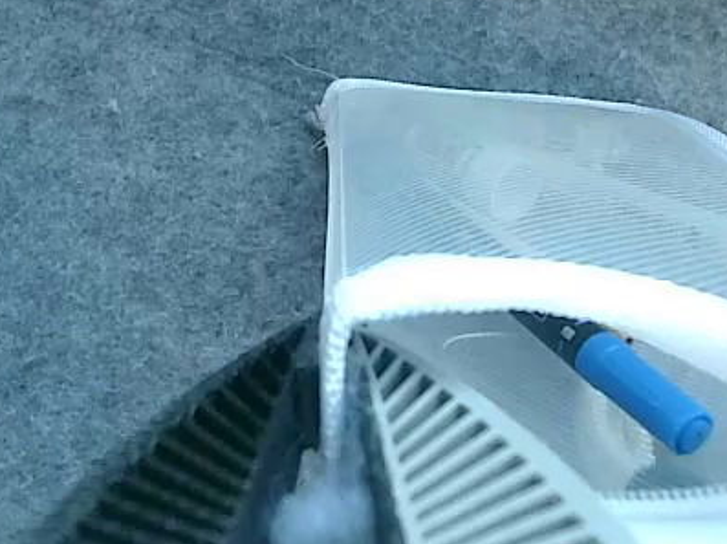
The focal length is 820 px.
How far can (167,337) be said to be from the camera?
0.287m

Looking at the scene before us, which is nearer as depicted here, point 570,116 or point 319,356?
point 319,356

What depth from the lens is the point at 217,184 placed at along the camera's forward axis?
27.9 centimetres

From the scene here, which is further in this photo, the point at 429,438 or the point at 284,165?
the point at 284,165

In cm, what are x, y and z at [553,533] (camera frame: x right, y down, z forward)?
(2.0, 2.7, 8.8)

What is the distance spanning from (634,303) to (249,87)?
186 mm

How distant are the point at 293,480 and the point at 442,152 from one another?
0.171m

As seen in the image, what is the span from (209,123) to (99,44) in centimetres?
4.6

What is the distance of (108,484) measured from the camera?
99mm

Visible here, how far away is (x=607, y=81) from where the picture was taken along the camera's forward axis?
268mm

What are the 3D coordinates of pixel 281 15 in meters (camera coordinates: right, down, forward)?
(-0.027, -0.085, 0.271)

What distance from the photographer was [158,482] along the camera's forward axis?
0.101 m

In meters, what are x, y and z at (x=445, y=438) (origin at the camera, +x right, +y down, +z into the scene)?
(0.010, 0.021, 0.105)

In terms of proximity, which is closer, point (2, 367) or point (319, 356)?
point (319, 356)

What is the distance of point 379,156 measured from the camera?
0.864 ft

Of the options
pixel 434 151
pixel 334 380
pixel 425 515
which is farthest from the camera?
pixel 434 151

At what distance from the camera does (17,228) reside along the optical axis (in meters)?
0.285

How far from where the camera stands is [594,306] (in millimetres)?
119

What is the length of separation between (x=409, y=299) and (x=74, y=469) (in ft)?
0.705

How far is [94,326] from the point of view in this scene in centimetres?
28.8

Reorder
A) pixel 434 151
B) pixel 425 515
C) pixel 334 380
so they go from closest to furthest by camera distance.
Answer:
1. pixel 425 515
2. pixel 334 380
3. pixel 434 151

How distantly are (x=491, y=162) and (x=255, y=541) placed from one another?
0.190 m

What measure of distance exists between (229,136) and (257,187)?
2.0 cm
